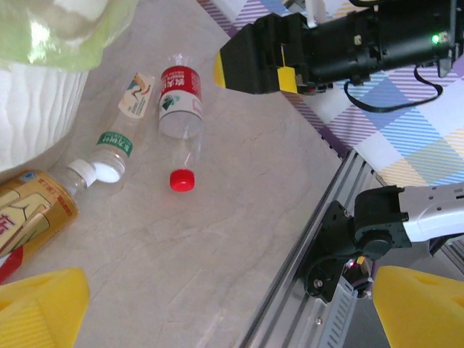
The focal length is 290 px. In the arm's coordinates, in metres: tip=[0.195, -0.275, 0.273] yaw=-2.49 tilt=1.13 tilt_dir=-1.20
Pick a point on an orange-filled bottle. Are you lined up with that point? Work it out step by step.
Orange-filled bottle: pixel (38, 203)
Where the gripper would land if it went straight down: (96, 340)
Gap right in the image ≈ -0.081 m
Gap up in the image ≈ 0.096 m
Image right, in the arm's axes = (cos(yaw), sin(yaw)) = (cos(-2.49), sin(-2.49)) = (-0.795, -0.606)
Image up, in the arm's axes = (-sin(yaw), cos(yaw)) = (0.606, -0.795)
Move = gap right × image right + gap up × image up = -0.081 × (-0.795, -0.606) + 0.096 × (0.606, -0.795) = (0.123, -0.027) m
Goal = tip + move = (0.195, -0.275) + (0.123, -0.027) = (0.318, -0.302) m
Length of the move = √(0.123² + (-0.027)²) = 0.126 m
Lined up (within 0.02 m)? 0.126 ≥ 0.02, so no
